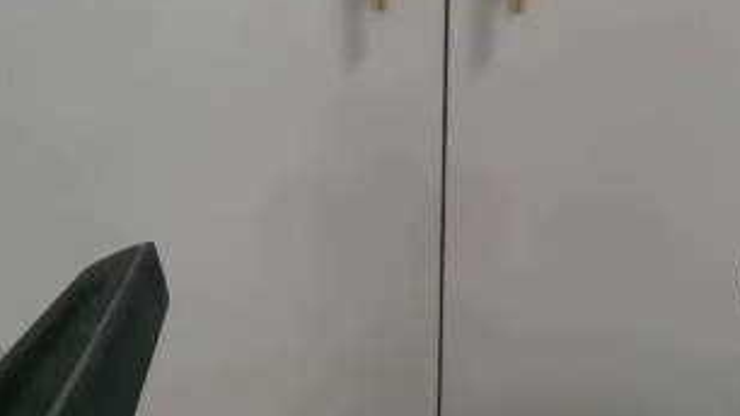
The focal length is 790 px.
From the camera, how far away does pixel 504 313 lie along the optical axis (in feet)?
2.073

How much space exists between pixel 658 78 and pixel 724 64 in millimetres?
41

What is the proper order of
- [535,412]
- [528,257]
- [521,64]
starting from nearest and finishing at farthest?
[521,64] → [528,257] → [535,412]

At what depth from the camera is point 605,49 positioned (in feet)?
1.657

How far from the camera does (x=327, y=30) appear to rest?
1.685 feet

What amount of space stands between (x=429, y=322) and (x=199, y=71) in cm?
27.0

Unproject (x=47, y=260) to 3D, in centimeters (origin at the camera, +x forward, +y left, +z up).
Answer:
(63.5, 26.0, -4.3)

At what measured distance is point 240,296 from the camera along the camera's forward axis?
2.104 feet

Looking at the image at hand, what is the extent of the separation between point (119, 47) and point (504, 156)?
26.8cm

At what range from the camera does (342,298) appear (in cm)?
63.6

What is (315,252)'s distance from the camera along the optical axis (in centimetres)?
61.3

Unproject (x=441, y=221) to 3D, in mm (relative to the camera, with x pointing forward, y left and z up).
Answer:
(588, -53, -11)

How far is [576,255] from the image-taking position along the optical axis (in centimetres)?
59.4

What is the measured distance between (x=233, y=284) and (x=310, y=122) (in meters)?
0.163

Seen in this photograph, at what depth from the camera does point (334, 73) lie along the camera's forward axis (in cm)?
52.9

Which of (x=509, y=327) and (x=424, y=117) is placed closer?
(x=424, y=117)

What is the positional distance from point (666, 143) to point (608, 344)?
0.628ft

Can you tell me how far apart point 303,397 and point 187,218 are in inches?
8.23

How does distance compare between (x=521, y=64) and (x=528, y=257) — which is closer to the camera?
(x=521, y=64)

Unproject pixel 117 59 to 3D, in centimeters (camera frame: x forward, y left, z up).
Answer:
(53.6, 16.7, 9.7)

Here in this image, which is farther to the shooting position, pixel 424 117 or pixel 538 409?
pixel 538 409

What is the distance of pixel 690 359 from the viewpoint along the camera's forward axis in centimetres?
64.3

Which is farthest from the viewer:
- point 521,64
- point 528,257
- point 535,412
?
point 535,412
